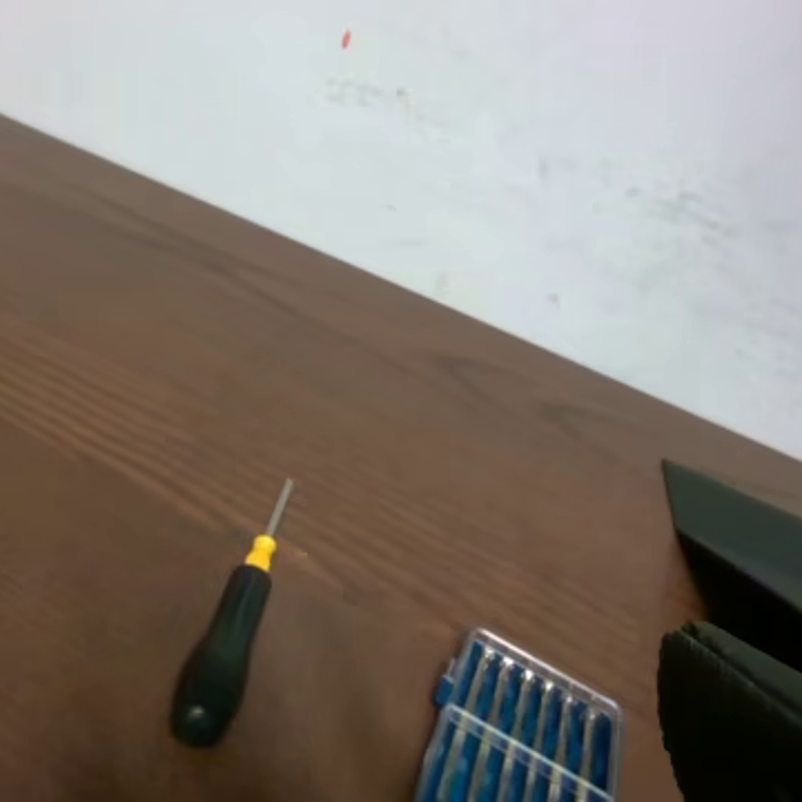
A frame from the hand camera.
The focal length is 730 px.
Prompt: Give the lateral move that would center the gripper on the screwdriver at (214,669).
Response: Probably 34 mm to the left.

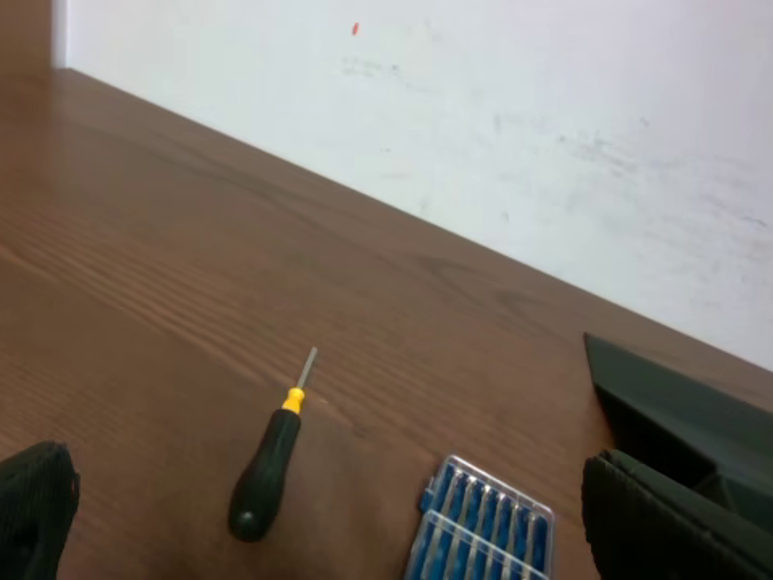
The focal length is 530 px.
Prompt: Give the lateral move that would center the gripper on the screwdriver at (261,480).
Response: Probably 35 mm to the left.

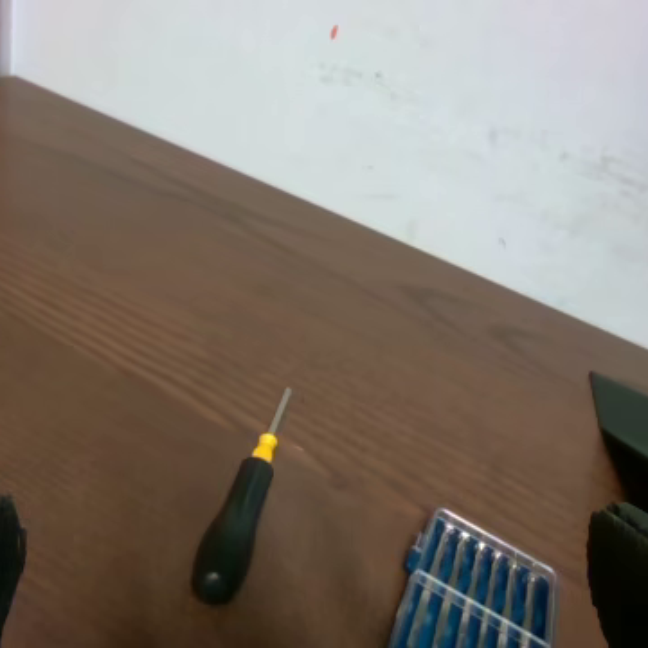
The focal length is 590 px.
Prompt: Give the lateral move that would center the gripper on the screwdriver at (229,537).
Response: Probably 35 mm to the left.

